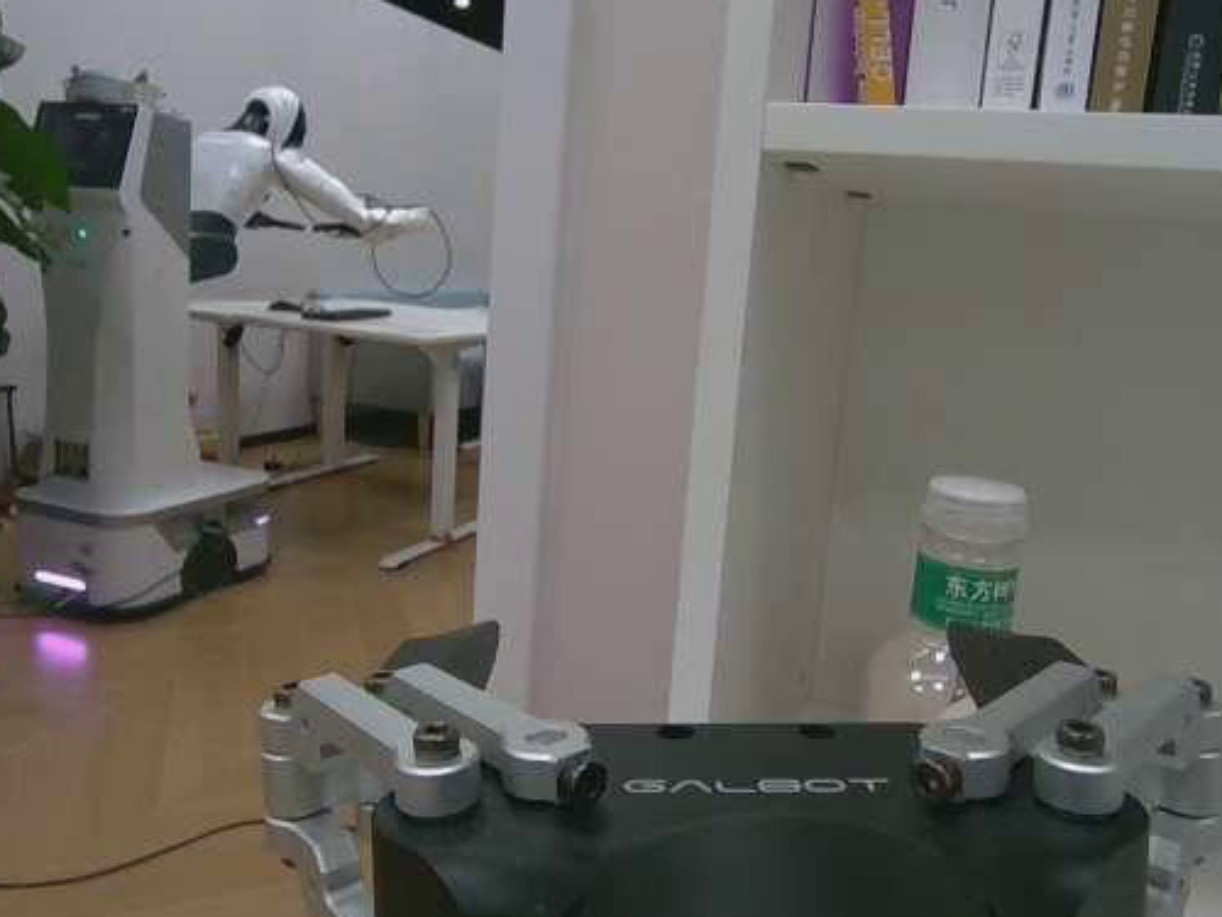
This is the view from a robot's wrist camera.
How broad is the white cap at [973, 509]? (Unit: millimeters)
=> 24 mm
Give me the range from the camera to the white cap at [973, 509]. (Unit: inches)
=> 14.8 in
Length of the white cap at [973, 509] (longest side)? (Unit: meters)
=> 0.041 m
